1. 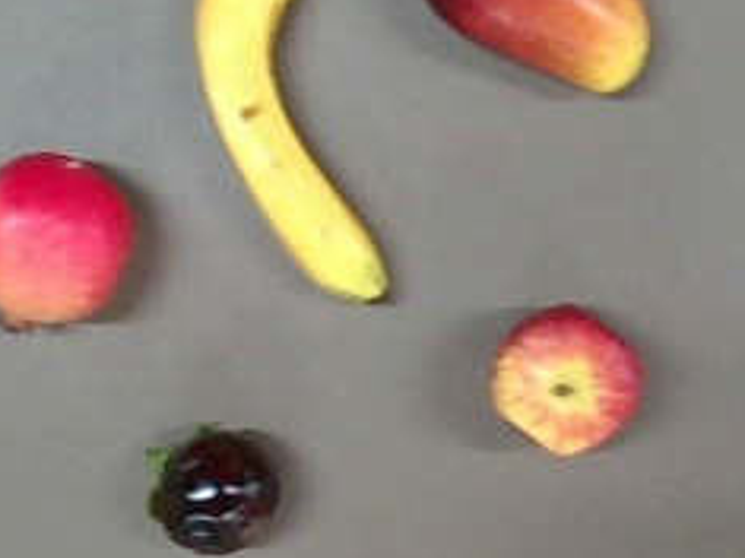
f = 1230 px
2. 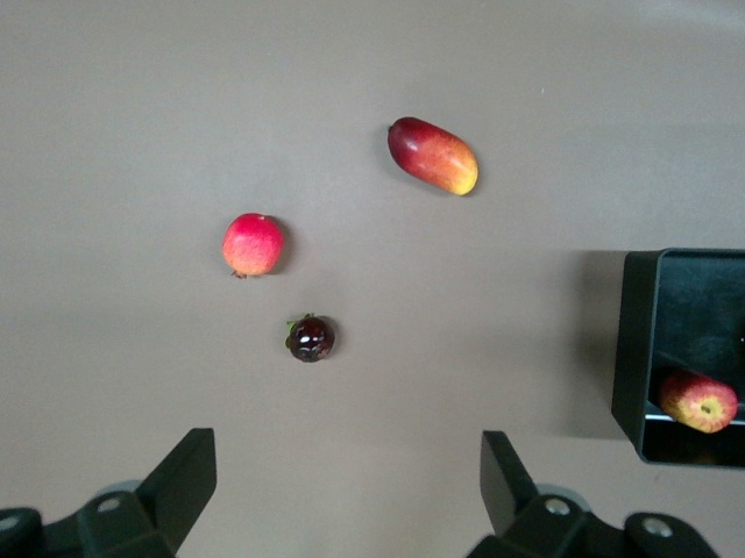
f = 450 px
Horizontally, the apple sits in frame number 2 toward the right.
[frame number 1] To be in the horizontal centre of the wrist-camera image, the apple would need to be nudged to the left.
